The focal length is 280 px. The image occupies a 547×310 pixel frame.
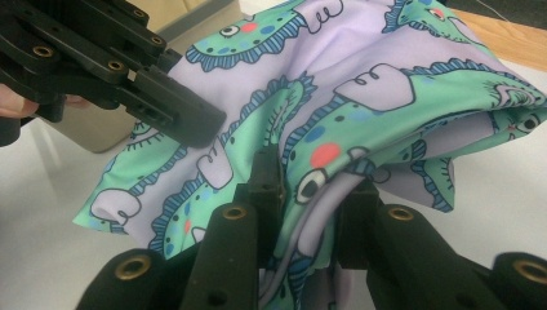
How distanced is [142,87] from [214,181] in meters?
0.050

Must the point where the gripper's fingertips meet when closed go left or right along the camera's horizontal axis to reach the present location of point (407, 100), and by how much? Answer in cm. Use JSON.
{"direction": "right", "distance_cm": 2.8}

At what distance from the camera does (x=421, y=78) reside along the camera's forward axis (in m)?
0.080

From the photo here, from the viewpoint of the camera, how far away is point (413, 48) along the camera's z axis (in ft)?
0.280

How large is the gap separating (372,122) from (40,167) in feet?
1.317

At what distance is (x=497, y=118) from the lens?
8.6 centimetres

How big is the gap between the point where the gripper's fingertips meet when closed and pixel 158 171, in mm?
58

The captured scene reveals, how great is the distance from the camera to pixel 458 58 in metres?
0.081

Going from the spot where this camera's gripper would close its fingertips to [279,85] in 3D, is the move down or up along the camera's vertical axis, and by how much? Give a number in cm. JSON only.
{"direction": "up", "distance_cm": 3.1}

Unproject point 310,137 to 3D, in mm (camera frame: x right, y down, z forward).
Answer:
(11, -5, 83)

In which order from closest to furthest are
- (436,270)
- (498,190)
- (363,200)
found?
(436,270)
(363,200)
(498,190)

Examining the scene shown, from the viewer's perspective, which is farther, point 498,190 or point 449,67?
point 498,190

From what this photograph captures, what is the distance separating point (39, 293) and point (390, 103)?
0.319 metres

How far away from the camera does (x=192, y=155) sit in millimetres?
118

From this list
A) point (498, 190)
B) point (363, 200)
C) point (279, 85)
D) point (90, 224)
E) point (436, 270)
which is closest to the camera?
point (436, 270)

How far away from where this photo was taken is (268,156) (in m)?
0.091

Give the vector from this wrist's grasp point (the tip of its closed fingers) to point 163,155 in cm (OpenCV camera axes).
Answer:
(-5.6, -0.6, 0.8)

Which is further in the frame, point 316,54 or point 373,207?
point 316,54

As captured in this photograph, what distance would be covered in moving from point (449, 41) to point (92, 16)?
0.494ft

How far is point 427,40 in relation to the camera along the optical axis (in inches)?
3.36

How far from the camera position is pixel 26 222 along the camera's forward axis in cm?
29.1

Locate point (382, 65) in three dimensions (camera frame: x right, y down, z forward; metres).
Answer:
(0.034, -0.027, 0.086)

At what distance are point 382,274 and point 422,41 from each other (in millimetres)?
69

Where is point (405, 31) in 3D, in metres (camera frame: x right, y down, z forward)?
(0.043, -0.039, 0.089)

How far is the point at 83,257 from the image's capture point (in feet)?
0.834

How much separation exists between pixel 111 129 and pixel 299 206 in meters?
0.303

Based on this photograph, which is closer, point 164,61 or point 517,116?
point 517,116
